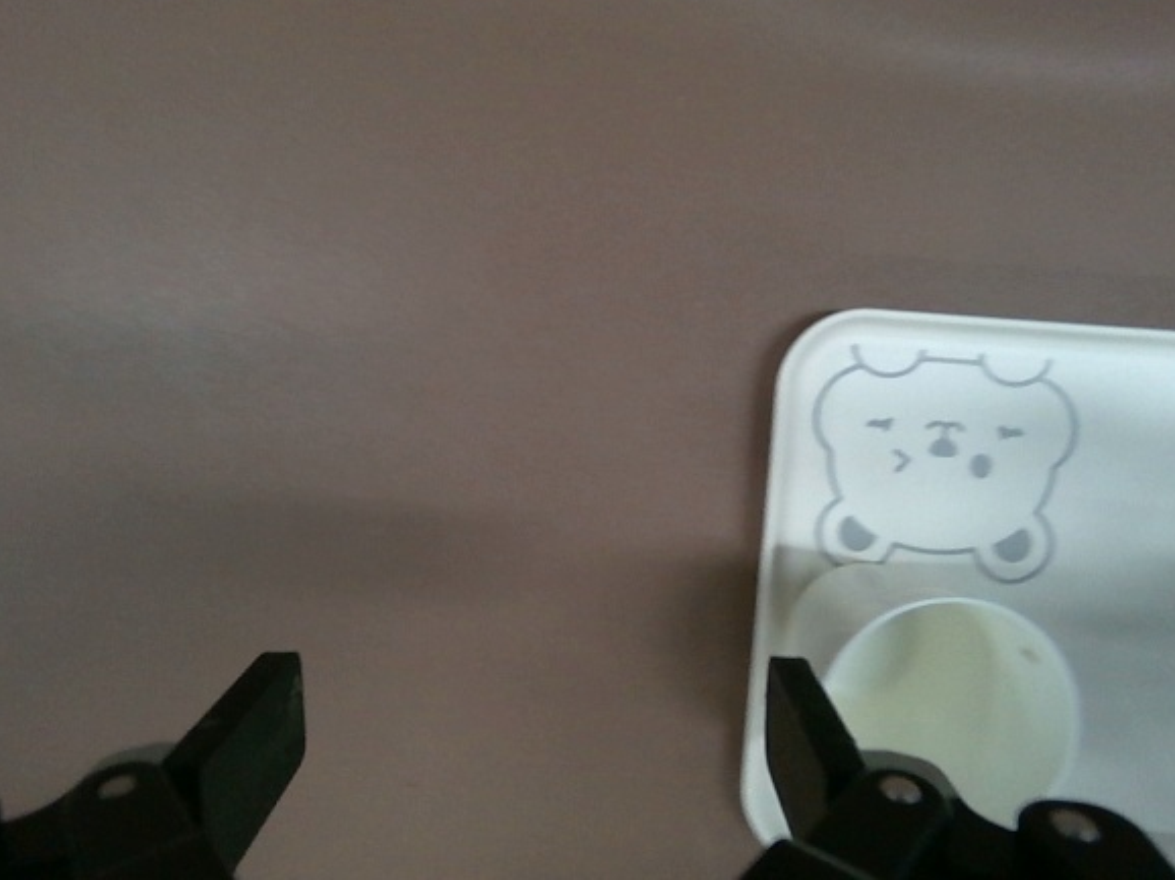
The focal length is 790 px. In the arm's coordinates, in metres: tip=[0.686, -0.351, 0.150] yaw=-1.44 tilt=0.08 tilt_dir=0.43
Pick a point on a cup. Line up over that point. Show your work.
Cup: at (946, 677)
Spot straight below the gripper: (568, 553)
Gap right in the image ≈ 0.149 m
Gap up in the image ≈ -0.052 m
Image right, in the arm's axes = (cos(yaw), sin(yaw)) = (cos(-1.44), sin(-1.44)) = (0.130, -0.991)
Image up, in the arm's axes = (-sin(yaw), cos(yaw)) = (0.991, 0.130)
Move = gap right × image right + gap up × image up = 0.149 × (0.130, -0.991) + (-0.052) × (0.991, 0.130) = (-0.032, -0.154) m
Target = tip + move = (0.686, -0.351) + (-0.032, -0.154) = (0.654, -0.505) m
Length of the move = √((-0.032)² + (-0.154)²) = 0.157 m
Lined up before the move (within 0.02 m)? 0.157 ≥ 0.02, so no
